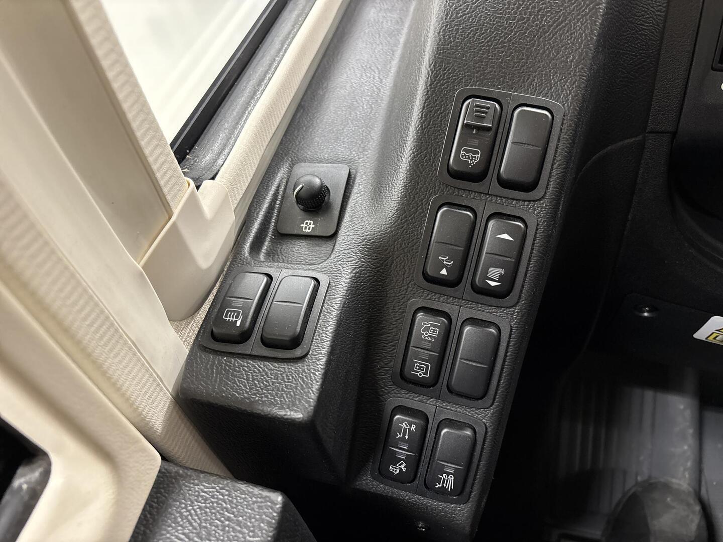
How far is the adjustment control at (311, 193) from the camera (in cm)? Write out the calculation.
Edges: (311, 174), (311, 212)
Real size ~ 2.4 cm
Size in the image = 212 - 174 = 38 px
Focal length ~ 540 px
Distance from the camera = focal length * real size / size in the image = 540 * 2.4 / 38 = 34.1 cm
